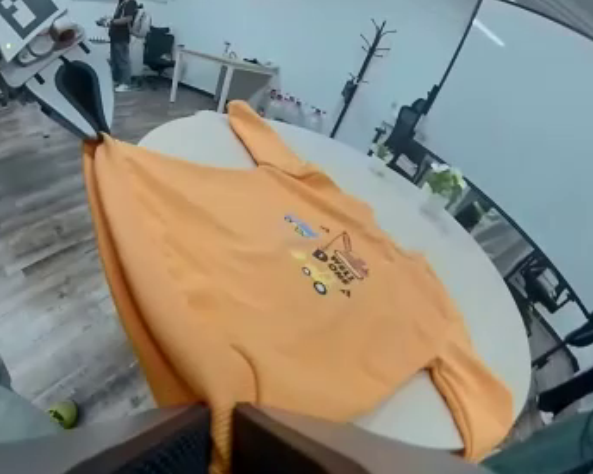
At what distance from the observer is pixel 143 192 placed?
0.26 m

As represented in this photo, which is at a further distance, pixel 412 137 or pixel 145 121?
pixel 145 121

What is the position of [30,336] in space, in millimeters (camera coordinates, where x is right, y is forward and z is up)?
(-949, 575, -339)

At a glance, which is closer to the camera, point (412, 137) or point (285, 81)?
point (412, 137)

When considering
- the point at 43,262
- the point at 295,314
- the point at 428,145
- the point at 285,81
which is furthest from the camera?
the point at 285,81

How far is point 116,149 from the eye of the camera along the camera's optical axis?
0.787ft

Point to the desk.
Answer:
[474,293]

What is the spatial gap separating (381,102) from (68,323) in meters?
3.46

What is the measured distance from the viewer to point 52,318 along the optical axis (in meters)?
0.67

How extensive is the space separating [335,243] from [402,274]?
0.12 meters

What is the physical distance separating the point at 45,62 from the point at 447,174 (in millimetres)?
852

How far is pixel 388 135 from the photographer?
111.94 inches

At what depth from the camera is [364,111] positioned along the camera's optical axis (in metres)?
3.07

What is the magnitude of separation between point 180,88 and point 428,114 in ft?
13.63

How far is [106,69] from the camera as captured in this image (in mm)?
223

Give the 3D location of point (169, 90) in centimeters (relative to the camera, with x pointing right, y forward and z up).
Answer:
(-190.6, 369.8, 247.7)

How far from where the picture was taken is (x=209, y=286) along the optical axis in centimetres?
23.0

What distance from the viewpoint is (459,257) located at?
0.62 m
